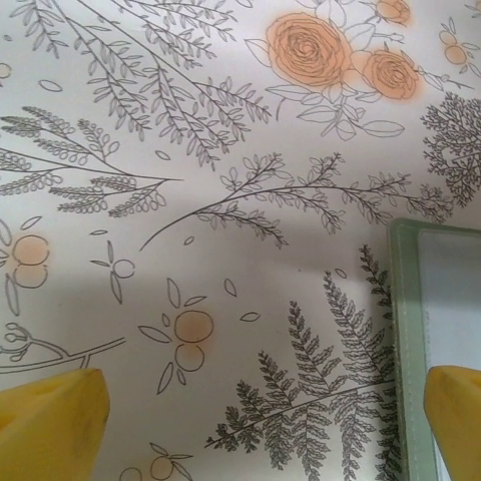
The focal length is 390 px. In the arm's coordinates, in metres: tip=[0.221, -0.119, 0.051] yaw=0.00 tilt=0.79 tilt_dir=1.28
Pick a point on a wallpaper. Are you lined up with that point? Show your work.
Wallpaper: pixel (178, 175)
Spot straight below the gripper: (239, 377)
Offset right in the image ≈ -0.024 m
Offset up in the image ≈ 0.071 m
Image right, in the arm's axes = (cos(yaw), sin(yaw)) = (cos(0.00), sin(0.00)) = (1.000, 0.000)
Image up, in the arm's axes = (-sin(yaw), cos(yaw)) = (0.000, 1.000)
Move = offset right * image right + offset up * image up = -0.024 * (1.000, 0.000) + 0.071 * (0.000, 1.000) = (-0.024, 0.071) m
Target = tip + move = (0.221, -0.119) + (-0.024, 0.071) = (0.197, -0.048) m
Distance to move = sqrt((-0.024)^2 + 0.071^2) = 0.075 m
Lined up (within 0.02 m)? 0.075 >= 0.02, so no
